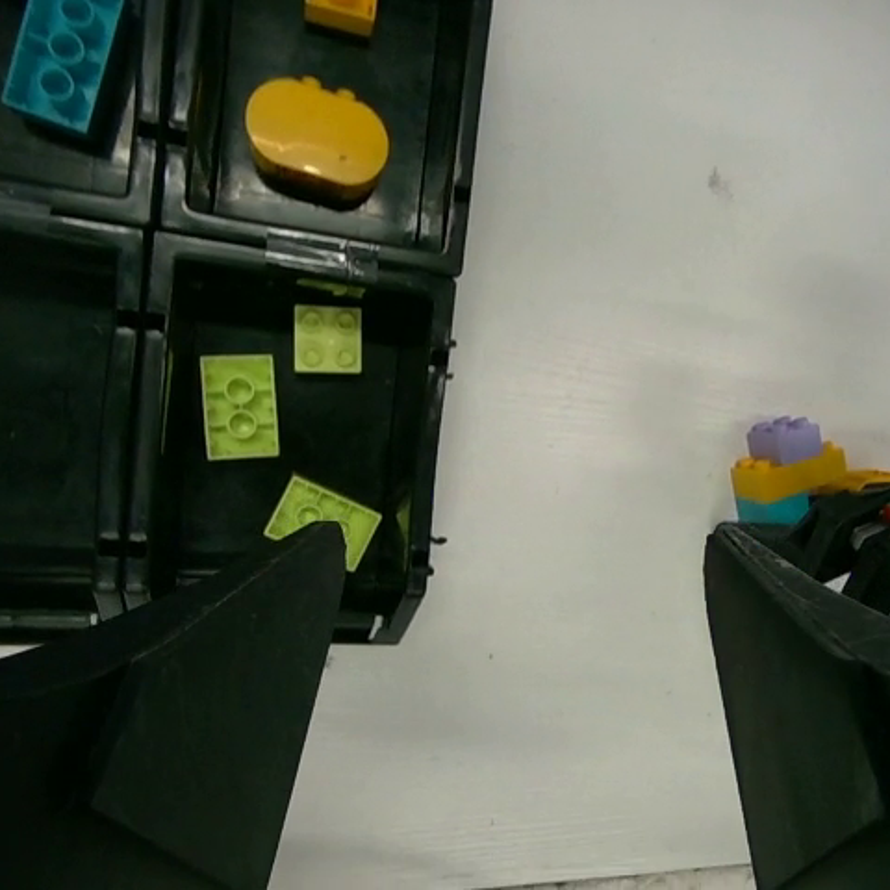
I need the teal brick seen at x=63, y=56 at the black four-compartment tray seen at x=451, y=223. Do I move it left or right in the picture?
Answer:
Right.
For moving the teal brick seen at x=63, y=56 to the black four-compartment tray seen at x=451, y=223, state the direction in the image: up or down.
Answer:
Down.
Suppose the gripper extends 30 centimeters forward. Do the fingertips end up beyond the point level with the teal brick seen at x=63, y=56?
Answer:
Yes.
